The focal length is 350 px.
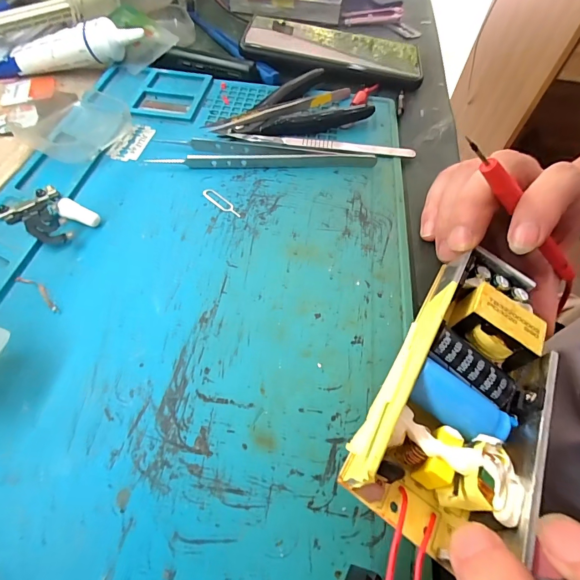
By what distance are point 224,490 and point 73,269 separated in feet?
0.453

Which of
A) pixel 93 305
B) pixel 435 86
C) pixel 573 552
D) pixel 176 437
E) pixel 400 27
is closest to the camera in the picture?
pixel 573 552

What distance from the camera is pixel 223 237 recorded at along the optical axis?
8.24 inches

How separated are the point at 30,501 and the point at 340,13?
0.490 m

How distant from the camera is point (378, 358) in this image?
0.559 feet

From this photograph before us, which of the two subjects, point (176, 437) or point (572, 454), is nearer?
point (176, 437)

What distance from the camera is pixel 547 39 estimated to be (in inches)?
27.37

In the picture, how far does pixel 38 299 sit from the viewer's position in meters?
0.177

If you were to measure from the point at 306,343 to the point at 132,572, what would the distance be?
0.108 metres

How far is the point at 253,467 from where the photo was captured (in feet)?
0.464

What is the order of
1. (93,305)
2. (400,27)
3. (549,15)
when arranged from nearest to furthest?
1. (93,305)
2. (400,27)
3. (549,15)

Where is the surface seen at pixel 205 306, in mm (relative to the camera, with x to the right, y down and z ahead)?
(-44, 8, 182)

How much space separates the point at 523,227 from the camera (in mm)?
161

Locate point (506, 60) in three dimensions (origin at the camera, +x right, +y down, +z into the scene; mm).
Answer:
(512, -542, 833)

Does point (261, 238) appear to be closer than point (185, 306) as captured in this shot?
No

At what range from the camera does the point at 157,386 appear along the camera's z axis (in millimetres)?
158

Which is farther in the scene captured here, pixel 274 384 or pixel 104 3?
pixel 104 3

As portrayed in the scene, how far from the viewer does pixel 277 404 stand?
0.512 ft

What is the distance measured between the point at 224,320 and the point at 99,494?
8.6 cm

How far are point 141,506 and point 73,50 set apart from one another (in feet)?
1.106

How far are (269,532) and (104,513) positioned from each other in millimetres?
61

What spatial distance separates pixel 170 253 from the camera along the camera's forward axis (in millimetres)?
201

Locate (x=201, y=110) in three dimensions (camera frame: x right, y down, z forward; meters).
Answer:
(-0.071, -0.144, 0.283)
